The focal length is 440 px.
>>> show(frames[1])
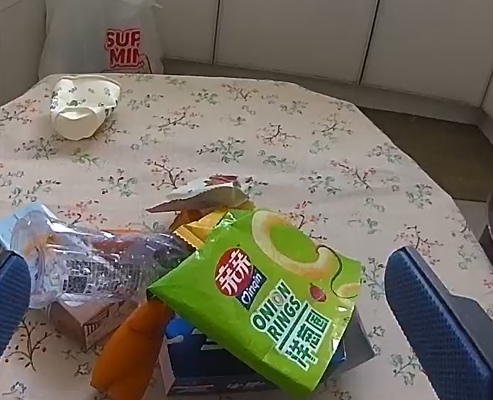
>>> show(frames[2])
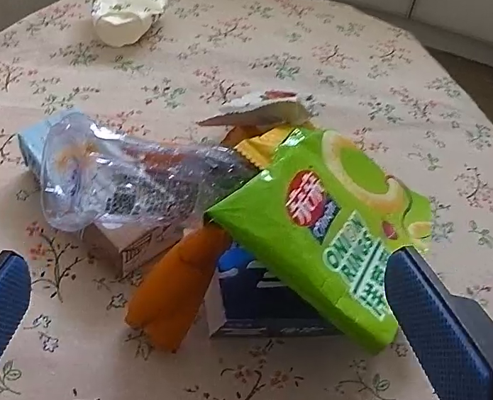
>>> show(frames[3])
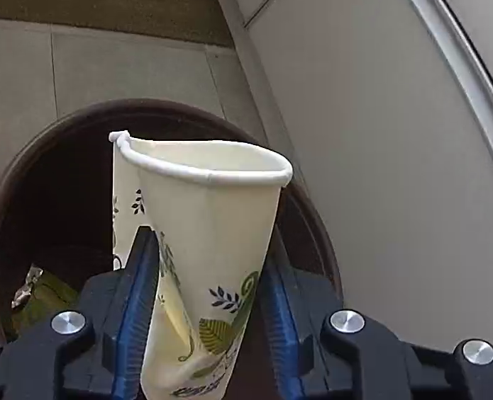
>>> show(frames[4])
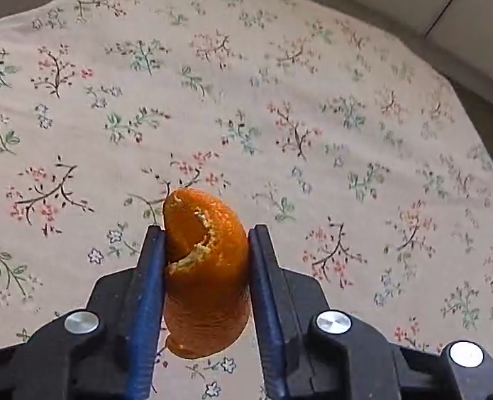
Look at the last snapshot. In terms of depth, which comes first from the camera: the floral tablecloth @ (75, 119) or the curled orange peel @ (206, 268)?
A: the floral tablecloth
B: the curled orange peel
B
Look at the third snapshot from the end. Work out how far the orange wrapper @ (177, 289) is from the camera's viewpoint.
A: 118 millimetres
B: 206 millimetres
B
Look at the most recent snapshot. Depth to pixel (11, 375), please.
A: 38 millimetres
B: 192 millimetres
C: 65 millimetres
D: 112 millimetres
C
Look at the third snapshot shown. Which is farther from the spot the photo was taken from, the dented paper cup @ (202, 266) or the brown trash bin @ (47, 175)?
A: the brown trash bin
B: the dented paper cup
A
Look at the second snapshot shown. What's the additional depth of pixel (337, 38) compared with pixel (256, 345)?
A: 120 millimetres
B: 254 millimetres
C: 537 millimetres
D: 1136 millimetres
B
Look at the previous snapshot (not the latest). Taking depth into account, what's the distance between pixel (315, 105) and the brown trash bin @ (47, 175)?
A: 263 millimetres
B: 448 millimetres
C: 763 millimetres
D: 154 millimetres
B
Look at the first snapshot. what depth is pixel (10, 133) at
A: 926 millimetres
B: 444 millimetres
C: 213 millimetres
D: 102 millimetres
B
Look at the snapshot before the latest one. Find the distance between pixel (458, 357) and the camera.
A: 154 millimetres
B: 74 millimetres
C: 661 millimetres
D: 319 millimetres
B
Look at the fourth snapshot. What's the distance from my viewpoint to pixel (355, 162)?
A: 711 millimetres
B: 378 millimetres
B
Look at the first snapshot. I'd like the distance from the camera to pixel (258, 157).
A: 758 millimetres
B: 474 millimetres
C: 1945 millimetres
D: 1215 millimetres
B
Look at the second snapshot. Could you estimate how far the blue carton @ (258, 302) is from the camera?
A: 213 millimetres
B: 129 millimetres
A
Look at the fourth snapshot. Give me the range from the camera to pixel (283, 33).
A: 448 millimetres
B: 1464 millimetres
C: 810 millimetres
A
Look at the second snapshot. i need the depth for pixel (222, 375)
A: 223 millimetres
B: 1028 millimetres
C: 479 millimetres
A
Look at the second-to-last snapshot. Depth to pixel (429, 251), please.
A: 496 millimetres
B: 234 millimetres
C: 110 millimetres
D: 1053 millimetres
A
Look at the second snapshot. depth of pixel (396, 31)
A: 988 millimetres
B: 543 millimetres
B
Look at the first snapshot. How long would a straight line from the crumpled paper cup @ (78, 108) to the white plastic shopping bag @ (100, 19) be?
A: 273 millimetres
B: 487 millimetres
B
